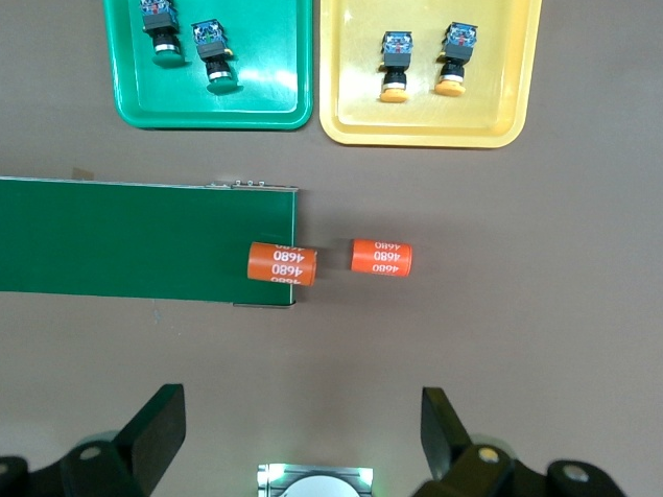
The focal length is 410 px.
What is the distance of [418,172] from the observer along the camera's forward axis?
1.842ft

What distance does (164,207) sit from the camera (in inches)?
19.74

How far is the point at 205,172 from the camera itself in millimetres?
561

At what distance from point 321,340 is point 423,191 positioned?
273 millimetres

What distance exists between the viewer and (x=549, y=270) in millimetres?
597

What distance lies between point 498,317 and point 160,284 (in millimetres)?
492

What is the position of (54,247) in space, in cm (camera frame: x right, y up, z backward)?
(-35.5, 0.1, -51.5)

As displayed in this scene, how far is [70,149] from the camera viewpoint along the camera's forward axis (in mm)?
554

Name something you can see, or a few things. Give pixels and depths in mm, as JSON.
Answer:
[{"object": "green tray", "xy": [217, 115], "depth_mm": 533}, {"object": "yellow tray", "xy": [415, 135], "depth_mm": 530}]

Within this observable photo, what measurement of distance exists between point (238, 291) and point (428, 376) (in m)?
0.33

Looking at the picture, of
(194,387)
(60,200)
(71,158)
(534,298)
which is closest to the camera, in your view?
(60,200)

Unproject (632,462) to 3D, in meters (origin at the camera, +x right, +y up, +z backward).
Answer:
(0.518, -0.368, -0.686)

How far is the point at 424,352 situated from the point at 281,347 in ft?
0.74

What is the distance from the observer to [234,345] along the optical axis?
0.63 meters

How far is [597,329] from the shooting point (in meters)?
0.62

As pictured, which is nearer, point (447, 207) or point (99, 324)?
point (447, 207)

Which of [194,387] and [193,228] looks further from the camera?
[194,387]

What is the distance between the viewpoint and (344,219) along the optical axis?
22.78 inches
